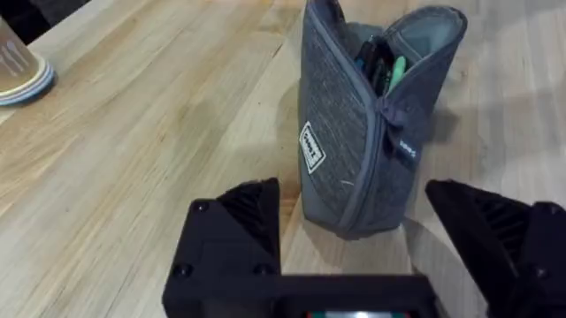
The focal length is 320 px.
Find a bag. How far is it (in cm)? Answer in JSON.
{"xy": [364, 131], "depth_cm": 20.2}
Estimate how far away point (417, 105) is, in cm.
23.4
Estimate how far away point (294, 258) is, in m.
0.238
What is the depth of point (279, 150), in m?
0.300
